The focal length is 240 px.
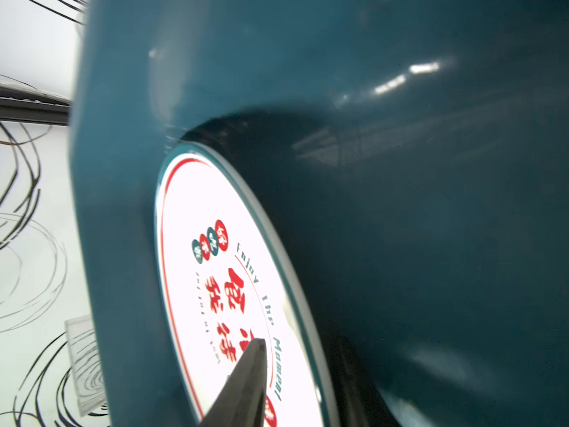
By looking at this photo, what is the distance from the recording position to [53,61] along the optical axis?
0.399 m

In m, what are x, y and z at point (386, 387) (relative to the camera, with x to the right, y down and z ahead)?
(0.039, 0.062, 0.089)

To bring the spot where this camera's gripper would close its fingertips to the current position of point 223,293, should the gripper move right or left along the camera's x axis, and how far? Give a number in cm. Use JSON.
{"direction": "left", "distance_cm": 4.8}

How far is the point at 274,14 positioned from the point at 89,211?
0.682ft

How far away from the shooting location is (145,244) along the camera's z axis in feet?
0.707

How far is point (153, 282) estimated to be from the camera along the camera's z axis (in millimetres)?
220

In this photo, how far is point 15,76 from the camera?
43.9 centimetres

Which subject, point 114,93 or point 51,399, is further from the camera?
point 51,399

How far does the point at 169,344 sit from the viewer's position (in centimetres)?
22.4

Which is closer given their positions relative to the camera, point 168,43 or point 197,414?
point 168,43

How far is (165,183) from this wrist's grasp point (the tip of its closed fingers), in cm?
12.9

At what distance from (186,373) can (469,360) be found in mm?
220

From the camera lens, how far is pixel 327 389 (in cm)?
7.1

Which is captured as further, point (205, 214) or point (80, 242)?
point (80, 242)

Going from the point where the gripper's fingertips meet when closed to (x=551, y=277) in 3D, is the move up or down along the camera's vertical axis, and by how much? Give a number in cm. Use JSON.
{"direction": "up", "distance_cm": 3.6}

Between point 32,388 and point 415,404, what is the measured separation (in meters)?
0.719

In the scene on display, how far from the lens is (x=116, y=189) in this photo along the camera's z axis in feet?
0.632

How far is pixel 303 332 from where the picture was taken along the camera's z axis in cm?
7.3

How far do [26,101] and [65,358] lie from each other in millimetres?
484

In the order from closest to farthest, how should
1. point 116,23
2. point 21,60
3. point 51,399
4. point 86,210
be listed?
point 116,23, point 86,210, point 21,60, point 51,399

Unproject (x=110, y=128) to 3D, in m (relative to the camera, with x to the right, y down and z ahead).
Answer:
(-0.090, -0.041, 0.129)

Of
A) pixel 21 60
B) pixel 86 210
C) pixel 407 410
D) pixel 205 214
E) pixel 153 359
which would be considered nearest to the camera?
pixel 407 410

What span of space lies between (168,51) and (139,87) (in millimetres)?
28

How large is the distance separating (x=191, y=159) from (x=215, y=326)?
0.429 feet

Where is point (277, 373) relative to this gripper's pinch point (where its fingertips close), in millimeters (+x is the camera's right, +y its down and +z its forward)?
(-8, 26, 28)

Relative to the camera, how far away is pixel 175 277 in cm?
20.7

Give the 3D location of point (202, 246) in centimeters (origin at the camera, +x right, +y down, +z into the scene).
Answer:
(-6.0, 2.3, 17.8)
